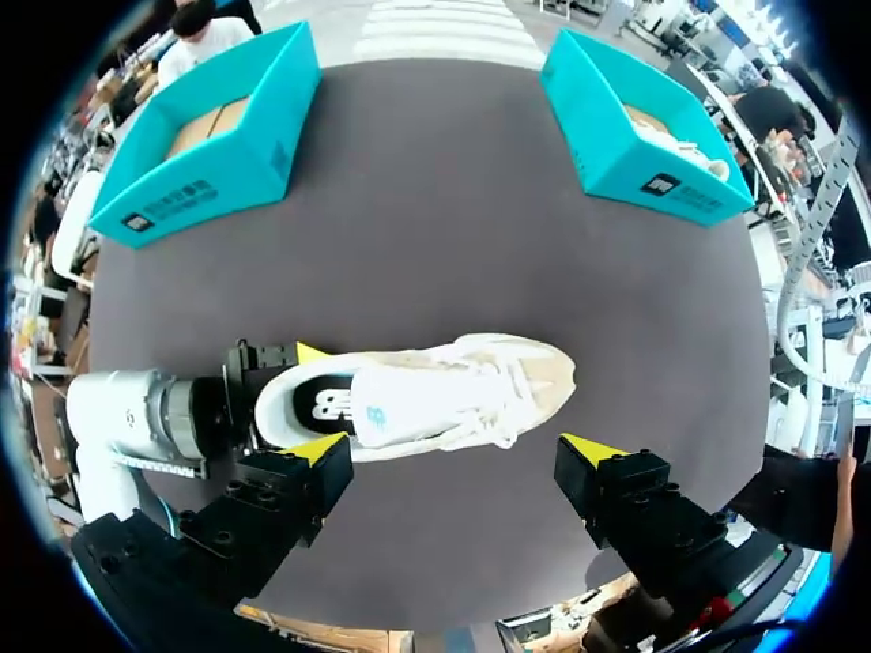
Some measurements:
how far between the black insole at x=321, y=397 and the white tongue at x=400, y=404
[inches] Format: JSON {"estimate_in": 3.5}
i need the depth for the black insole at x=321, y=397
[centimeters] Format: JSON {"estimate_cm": 24.0}
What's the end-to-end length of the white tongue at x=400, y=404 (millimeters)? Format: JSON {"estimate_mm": 100}
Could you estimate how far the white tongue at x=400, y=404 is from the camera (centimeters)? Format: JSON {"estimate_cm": 20.8}
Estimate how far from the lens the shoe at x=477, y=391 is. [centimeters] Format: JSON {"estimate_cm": 21.7}
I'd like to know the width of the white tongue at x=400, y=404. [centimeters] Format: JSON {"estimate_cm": 5.2}
